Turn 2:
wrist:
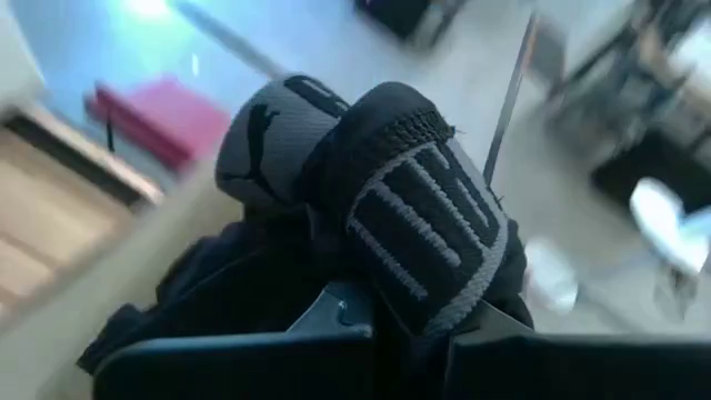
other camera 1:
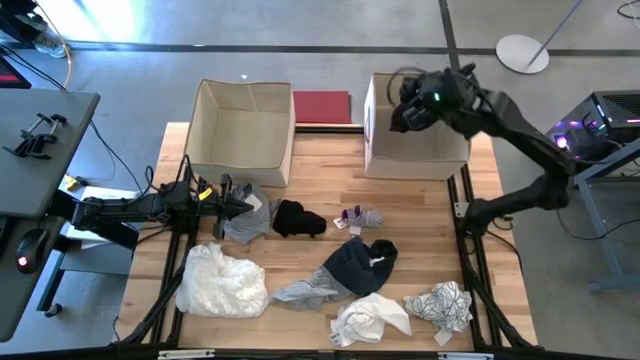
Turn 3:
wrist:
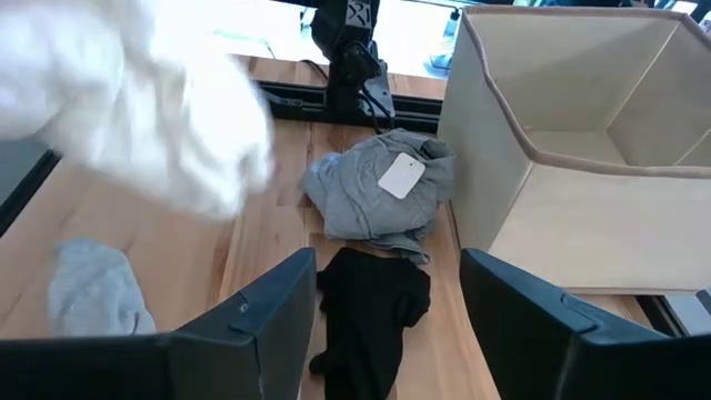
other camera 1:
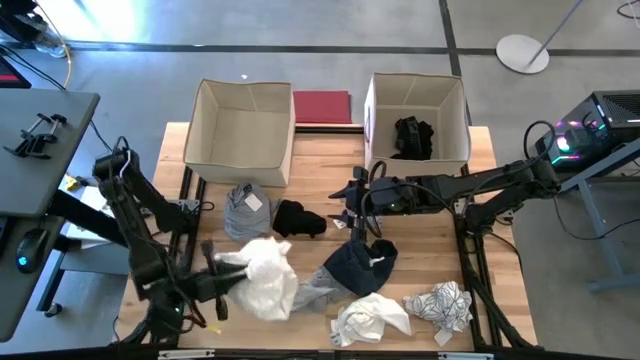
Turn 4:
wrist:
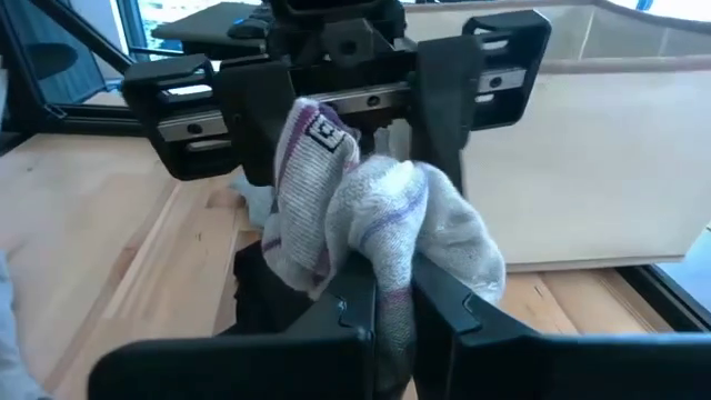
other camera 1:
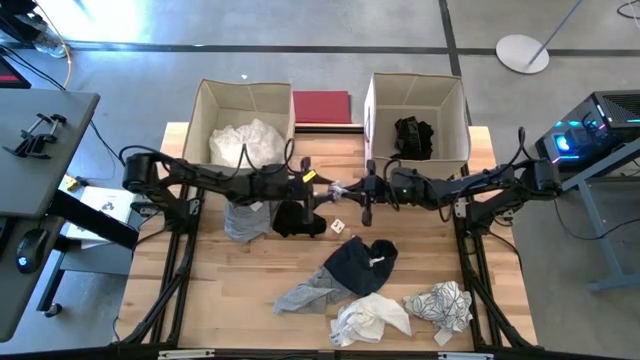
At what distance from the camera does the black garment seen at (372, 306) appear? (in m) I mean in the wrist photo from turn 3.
0.33 m
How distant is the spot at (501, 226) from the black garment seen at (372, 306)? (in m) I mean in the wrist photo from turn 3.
0.14 m
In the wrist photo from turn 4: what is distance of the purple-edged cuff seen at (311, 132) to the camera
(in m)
0.11 m
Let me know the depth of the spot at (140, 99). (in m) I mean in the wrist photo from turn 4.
0.14 m
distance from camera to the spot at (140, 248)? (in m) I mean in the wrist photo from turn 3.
0.38 m
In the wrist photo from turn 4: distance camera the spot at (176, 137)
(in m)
0.16 m
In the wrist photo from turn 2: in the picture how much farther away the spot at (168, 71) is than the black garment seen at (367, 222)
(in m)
1.49 m
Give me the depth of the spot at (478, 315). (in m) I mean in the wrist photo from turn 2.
0.07 m
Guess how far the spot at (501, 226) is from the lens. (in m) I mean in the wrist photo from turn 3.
0.33 m
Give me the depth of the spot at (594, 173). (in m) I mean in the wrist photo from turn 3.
0.27 m
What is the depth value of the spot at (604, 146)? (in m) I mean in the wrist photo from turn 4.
0.28 m
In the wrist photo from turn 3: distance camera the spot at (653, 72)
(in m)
0.49 m
